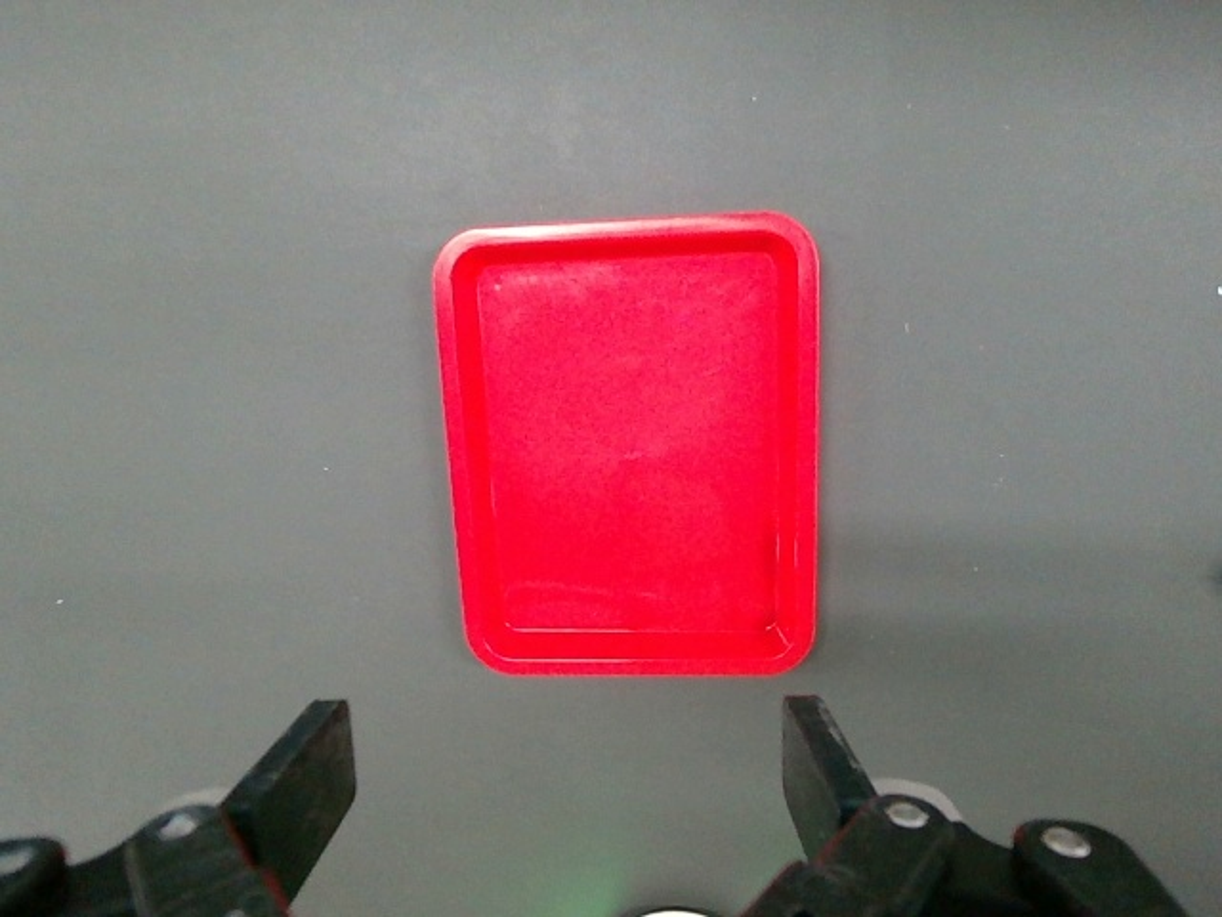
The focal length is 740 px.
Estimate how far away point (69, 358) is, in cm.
58.8
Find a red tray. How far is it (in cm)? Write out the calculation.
Location: (631, 362)
Endpoints: (625, 220), (625, 673)
Apparent size = 673 - 220 = 453 px
Real size ≈ 33.3 cm
Distance = focal length × real size / apparent size = 740 × 33.3 / 453 = 54.4 cm
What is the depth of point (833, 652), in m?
0.58
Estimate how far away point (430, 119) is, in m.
0.53
